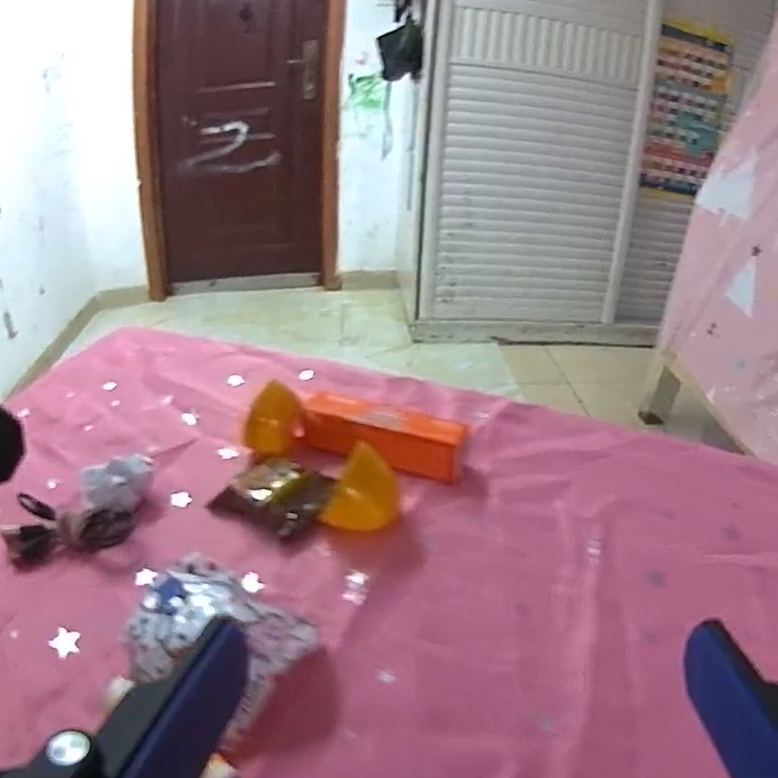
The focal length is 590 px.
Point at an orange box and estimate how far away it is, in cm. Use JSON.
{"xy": [420, 444], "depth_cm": 30.6}
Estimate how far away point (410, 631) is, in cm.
23.4
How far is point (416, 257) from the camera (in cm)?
195.8
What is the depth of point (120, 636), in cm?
21.2
